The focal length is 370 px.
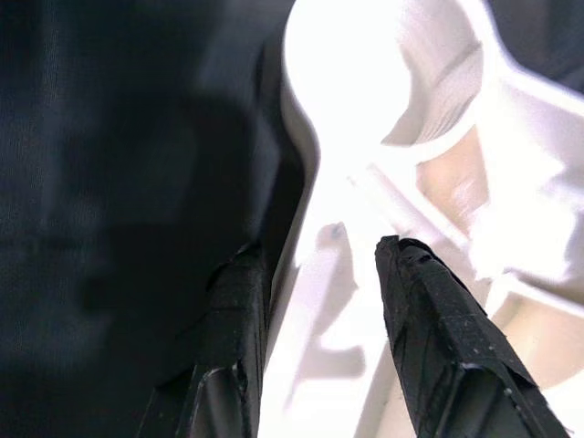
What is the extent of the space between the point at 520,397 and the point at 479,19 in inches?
4.59

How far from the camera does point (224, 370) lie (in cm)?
5.9

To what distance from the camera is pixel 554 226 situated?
0.133 metres

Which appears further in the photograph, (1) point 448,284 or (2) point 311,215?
(2) point 311,215

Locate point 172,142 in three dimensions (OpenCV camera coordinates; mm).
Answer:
(-38, -23, 113)

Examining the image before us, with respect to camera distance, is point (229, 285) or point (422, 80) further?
point (422, 80)

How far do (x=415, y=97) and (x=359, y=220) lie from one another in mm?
54

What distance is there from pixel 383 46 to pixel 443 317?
0.334 ft

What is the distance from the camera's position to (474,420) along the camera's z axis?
64 mm

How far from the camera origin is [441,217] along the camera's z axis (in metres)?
0.124

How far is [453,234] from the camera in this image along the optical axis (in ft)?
0.402

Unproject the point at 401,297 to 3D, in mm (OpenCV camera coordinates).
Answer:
(23, 17, 79)

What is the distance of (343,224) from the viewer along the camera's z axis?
0.371 ft

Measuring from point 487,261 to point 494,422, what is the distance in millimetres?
75

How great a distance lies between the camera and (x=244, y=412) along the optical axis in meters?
0.065

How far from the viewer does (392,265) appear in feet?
0.269

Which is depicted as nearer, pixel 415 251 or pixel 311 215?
pixel 415 251

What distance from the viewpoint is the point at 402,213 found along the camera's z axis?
117 millimetres

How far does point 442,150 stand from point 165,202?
86 millimetres

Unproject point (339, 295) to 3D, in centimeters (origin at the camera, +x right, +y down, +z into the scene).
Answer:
(1.4, 2.5, 11.8)

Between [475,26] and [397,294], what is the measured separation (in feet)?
0.315
